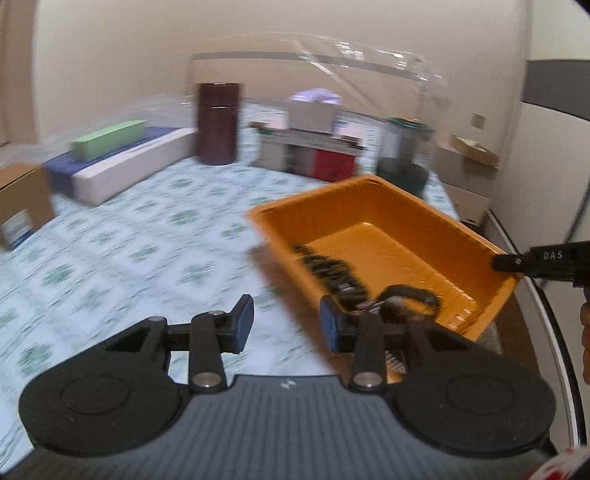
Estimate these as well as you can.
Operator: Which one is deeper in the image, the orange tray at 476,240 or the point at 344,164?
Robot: The point at 344,164 is further.
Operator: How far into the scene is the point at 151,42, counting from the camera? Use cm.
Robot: It's 120.5 cm away.
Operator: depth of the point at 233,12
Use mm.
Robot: The camera is 1421 mm from the point at 233,12.
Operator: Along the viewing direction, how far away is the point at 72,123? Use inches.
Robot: Approximately 36.3 in.
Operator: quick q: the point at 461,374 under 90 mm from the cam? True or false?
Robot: True.
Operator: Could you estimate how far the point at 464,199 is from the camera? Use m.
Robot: Close to 1.332 m.
